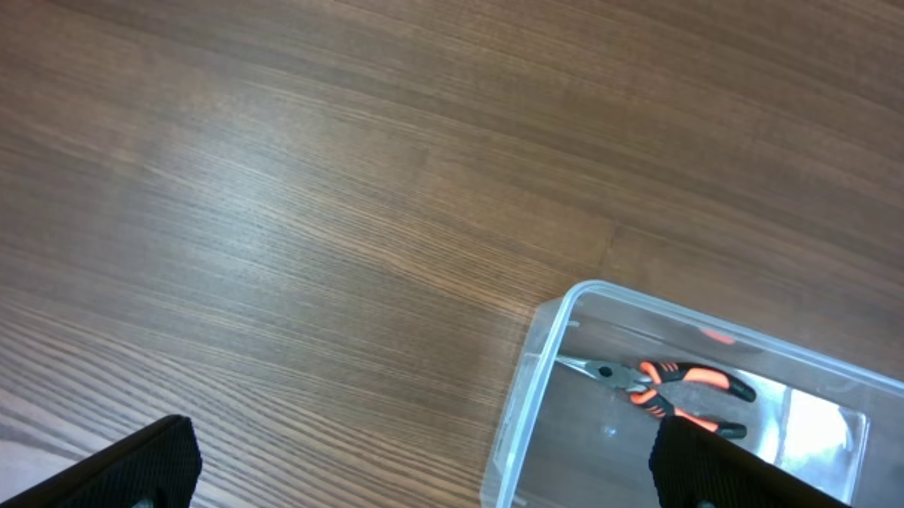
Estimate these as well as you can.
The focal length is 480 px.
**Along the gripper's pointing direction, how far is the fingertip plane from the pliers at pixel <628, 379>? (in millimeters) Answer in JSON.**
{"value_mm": 230}

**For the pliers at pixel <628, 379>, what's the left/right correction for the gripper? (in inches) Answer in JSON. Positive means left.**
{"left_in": -6.1}

